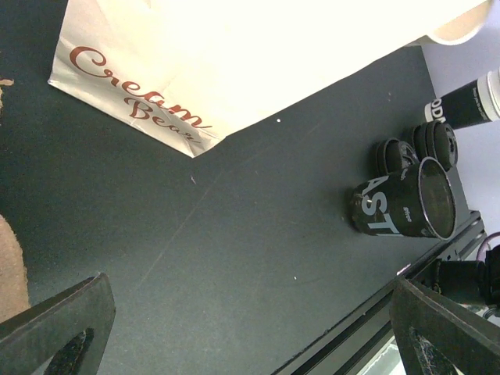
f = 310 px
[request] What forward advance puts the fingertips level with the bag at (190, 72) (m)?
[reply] Approx. 0.097 m
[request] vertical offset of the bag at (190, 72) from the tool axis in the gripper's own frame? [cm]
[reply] Up 5.8 cm
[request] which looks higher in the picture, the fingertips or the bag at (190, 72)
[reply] The bag at (190, 72)
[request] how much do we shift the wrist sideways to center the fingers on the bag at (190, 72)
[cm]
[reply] Left 3.4 cm
